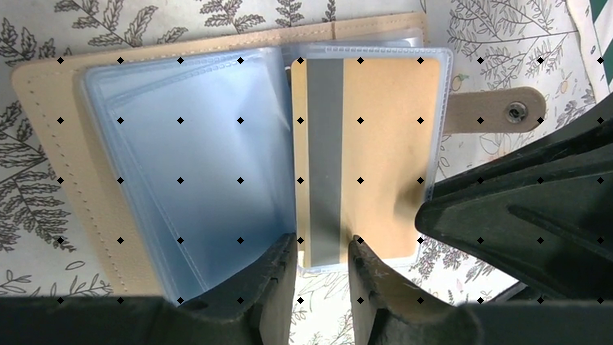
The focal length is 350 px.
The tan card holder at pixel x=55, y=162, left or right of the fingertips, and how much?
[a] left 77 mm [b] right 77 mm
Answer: [a]
